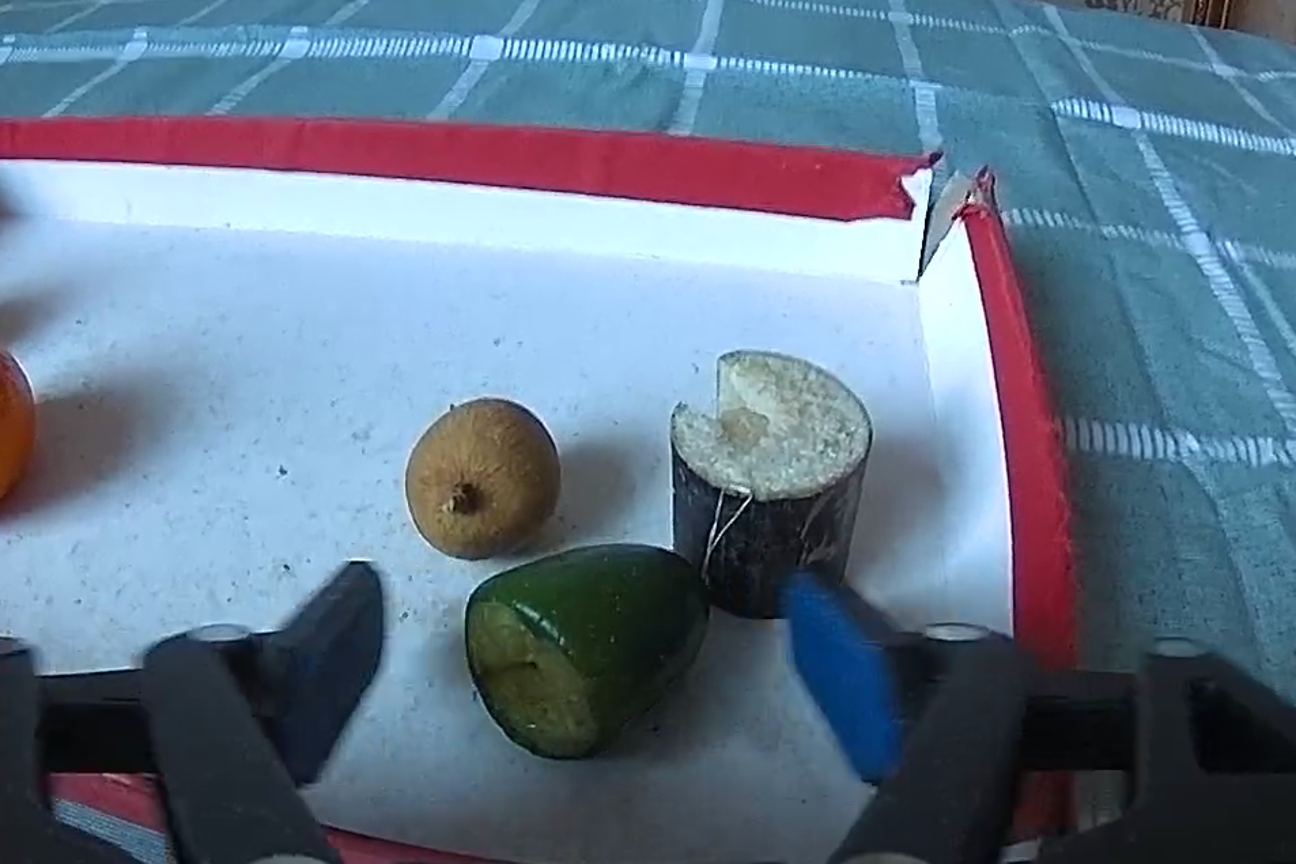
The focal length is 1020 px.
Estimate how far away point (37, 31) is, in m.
0.49
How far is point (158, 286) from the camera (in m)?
0.27
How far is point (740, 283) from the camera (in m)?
0.26
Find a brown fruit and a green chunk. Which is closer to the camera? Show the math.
Brown fruit: at (482, 479), depth ≈ 17.9 cm
Green chunk: at (573, 645), depth ≈ 14.3 cm
Comparison: 14.3 < 17.9
Answer: green chunk
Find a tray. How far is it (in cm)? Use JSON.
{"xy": [241, 313], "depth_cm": 25.4}
